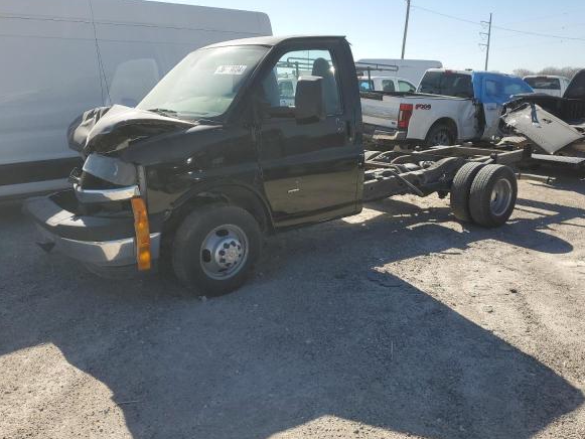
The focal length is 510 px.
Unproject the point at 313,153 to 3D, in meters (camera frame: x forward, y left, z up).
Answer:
(4.88, -0.20, 0.63)

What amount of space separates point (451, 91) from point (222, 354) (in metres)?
10.1

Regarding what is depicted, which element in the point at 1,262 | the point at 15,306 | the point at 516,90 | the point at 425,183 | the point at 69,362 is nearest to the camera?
the point at 69,362

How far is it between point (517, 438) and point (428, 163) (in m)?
4.89

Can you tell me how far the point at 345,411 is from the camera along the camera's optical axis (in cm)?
297

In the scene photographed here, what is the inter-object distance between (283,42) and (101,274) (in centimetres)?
258

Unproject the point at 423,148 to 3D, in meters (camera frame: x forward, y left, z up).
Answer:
(10.47, -2.71, 1.47)

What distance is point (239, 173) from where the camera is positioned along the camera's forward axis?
4375mm

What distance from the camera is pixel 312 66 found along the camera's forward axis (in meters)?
4.94

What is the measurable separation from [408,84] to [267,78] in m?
13.7

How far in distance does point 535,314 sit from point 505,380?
1119 millimetres

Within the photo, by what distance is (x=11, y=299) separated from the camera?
4.50 meters

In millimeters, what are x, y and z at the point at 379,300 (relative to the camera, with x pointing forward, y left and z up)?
(4370, -745, -696)

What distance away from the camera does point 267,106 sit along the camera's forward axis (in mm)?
4506

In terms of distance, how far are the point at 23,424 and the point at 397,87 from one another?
15811 mm

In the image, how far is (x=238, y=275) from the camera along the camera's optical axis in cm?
450

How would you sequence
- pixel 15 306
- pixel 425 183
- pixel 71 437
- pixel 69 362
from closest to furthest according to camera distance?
pixel 71 437 → pixel 69 362 → pixel 15 306 → pixel 425 183

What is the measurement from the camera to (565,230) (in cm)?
654

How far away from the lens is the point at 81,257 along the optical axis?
398 centimetres

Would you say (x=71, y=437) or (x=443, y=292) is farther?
(x=443, y=292)

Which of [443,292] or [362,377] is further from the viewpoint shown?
[443,292]

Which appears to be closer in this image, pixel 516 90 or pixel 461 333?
pixel 461 333

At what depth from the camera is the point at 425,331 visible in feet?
12.7
